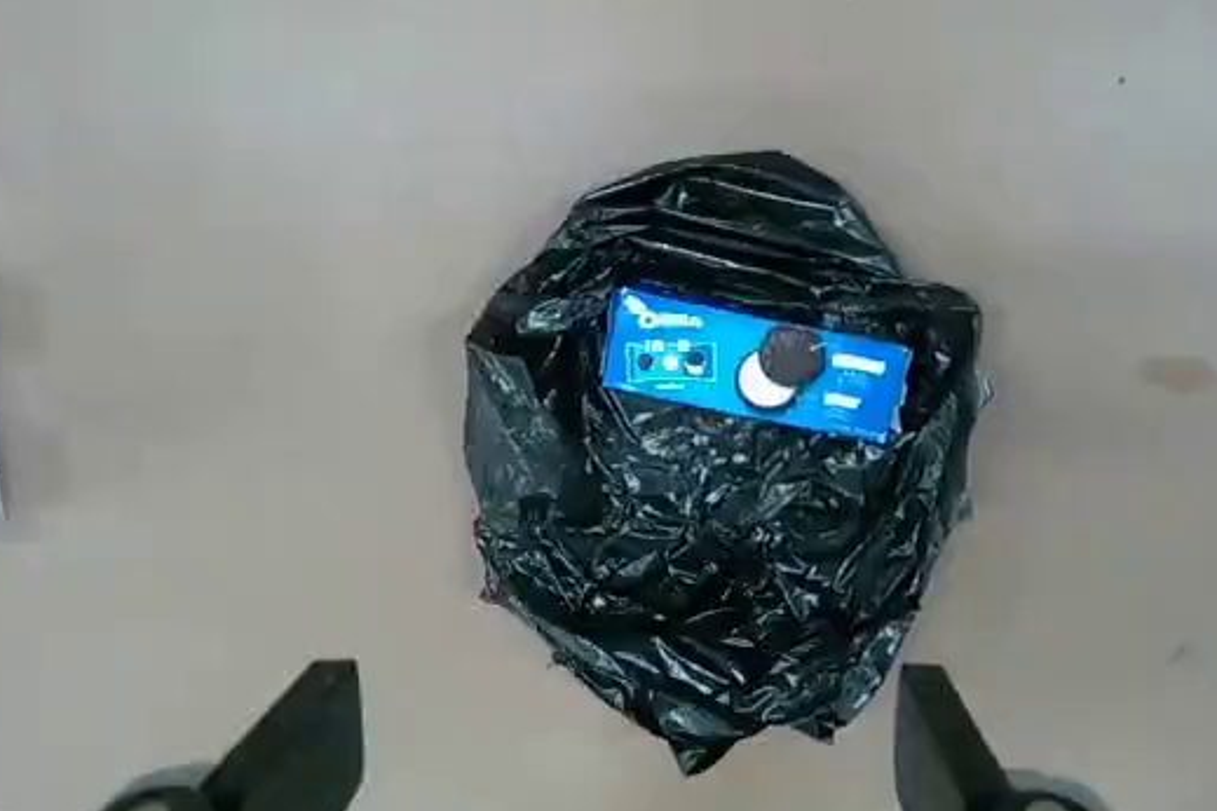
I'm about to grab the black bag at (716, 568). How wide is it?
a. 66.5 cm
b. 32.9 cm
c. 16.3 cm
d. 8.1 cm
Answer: b.
